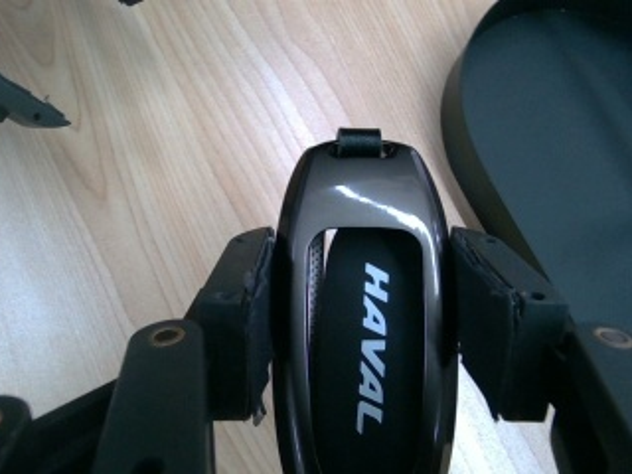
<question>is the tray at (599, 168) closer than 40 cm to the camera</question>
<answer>Yes.</answer>
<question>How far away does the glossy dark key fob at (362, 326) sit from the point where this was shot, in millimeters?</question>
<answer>~89 mm.</answer>
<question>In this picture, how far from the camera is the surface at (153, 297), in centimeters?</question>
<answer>~20.4 cm.</answer>
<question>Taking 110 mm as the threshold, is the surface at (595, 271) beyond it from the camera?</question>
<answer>Yes.</answer>
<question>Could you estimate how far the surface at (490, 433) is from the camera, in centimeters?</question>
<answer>~19.9 cm.</answer>
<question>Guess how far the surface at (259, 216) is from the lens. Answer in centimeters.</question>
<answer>~21.5 cm.</answer>
